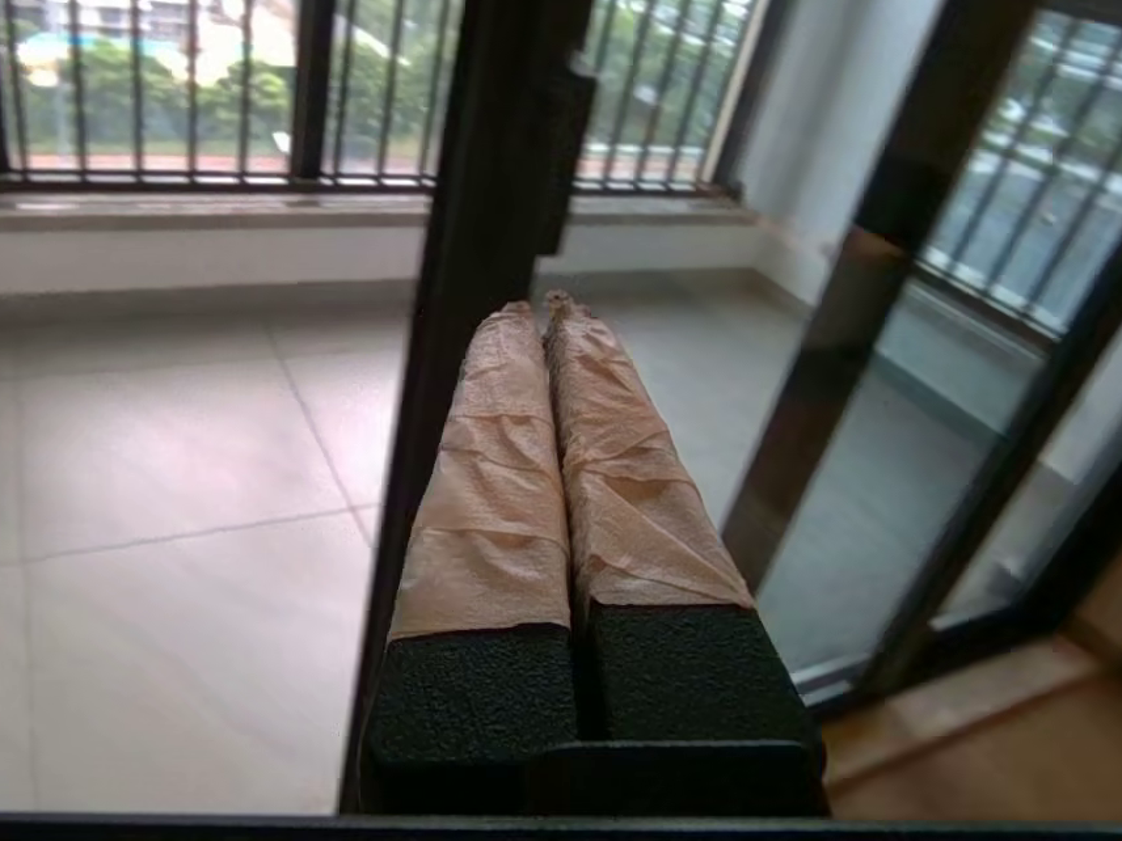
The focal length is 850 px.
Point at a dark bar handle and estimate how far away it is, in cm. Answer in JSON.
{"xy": [566, 98], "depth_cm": 52.3}
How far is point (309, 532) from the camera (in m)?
1.675
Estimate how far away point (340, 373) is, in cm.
215.0
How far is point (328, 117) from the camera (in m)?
2.252
